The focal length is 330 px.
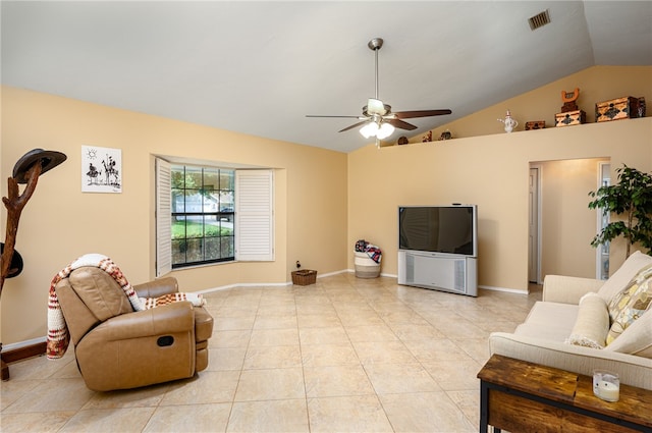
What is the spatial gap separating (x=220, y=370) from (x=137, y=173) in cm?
257

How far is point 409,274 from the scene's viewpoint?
217 inches

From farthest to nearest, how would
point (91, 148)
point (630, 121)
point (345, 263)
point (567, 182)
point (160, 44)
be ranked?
point (345, 263)
point (567, 182)
point (630, 121)
point (91, 148)
point (160, 44)

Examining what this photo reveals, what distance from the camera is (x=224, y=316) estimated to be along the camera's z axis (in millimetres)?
4031

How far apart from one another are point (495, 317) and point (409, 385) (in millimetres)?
2111

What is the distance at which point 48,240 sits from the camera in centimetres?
322

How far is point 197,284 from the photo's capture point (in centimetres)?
497

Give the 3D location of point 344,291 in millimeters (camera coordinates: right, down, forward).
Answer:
(304, 1217, 5250)

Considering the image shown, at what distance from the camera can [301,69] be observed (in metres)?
3.63

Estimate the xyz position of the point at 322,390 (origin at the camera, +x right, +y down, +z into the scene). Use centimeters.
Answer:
(-3, 128, 238)

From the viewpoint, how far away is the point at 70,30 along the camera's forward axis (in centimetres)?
258

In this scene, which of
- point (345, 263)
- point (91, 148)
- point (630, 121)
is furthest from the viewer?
point (345, 263)

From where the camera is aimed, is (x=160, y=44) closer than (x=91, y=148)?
Yes

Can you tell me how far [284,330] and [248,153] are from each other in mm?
2811

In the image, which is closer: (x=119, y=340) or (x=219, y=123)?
(x=119, y=340)

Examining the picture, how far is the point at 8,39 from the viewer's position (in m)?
2.56

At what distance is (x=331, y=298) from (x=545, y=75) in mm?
4613

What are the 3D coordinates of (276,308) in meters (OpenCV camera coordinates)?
(-0.67, 1.24, 4.38)

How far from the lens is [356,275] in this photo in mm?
6344

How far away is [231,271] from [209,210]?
1085mm

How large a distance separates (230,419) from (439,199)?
4.76m

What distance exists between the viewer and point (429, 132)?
6.01 metres

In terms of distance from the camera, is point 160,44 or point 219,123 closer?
point 160,44
